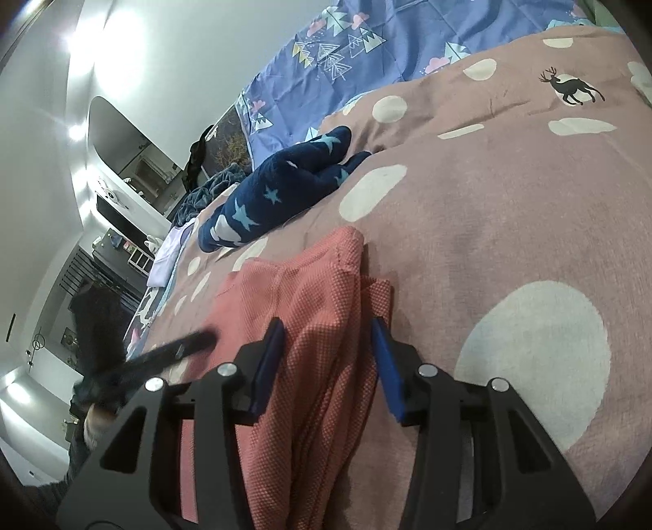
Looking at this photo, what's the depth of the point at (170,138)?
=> Roughly 150.4 centimetres.
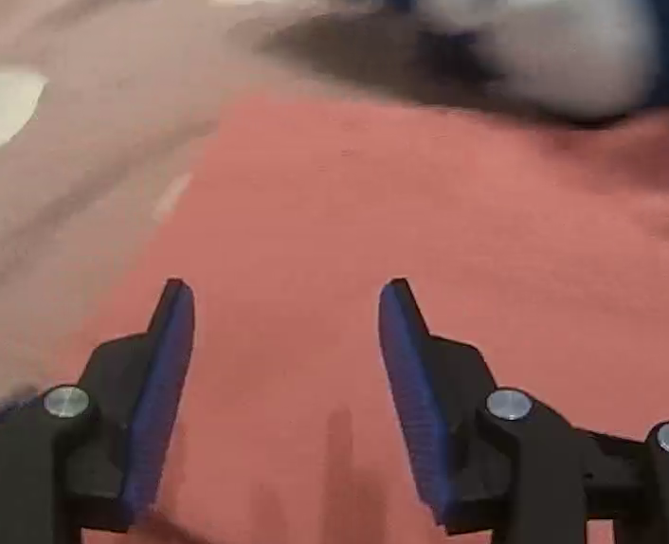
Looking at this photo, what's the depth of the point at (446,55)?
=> Roughly 22.6 centimetres.
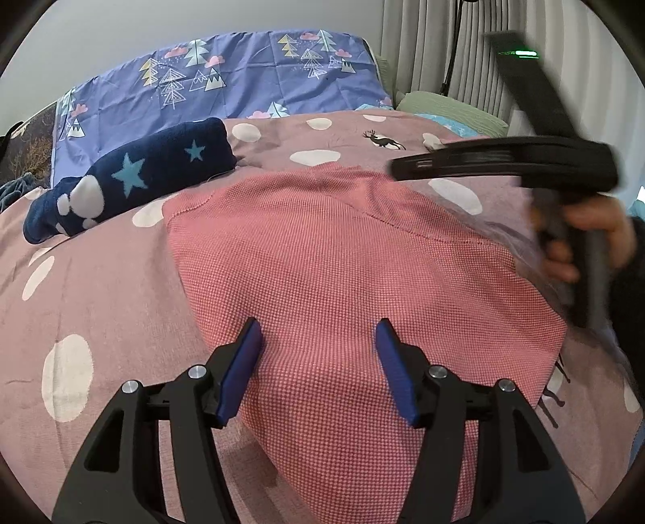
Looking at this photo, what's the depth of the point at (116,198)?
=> Roughly 23.2 centimetres.
